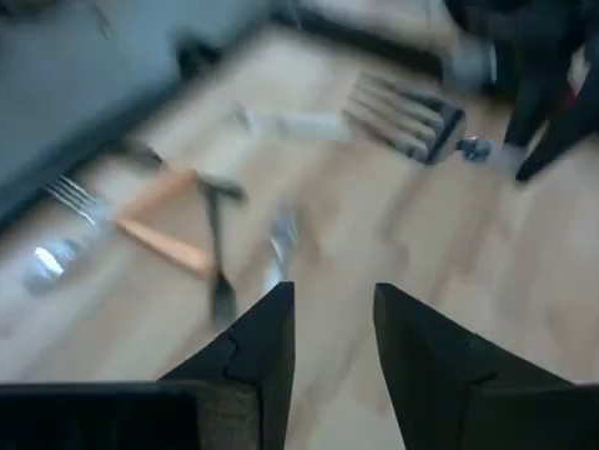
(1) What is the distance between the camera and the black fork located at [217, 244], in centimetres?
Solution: The black fork located at [217, 244] sits 41.3 centimetres from the camera.
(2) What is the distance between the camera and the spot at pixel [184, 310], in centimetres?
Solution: The spot at pixel [184, 310] sits 37.0 centimetres from the camera.
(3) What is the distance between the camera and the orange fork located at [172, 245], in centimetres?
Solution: The orange fork located at [172, 245] sits 39.9 centimetres from the camera.
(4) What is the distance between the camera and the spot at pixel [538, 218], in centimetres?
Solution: The spot at pixel [538, 218] sits 43.6 centimetres from the camera.
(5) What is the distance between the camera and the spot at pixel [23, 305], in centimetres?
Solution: The spot at pixel [23, 305] sits 37.0 centimetres from the camera.
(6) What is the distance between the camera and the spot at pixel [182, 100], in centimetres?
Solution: The spot at pixel [182, 100] sits 55.0 centimetres from the camera.
